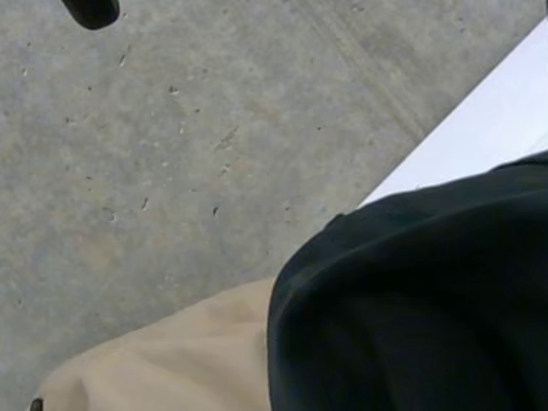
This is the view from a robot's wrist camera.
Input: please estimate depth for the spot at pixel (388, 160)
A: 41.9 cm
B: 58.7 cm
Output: B
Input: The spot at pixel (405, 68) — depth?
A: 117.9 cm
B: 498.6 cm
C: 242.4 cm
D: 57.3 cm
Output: D
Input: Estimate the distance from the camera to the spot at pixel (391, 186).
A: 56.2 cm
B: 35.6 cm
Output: A
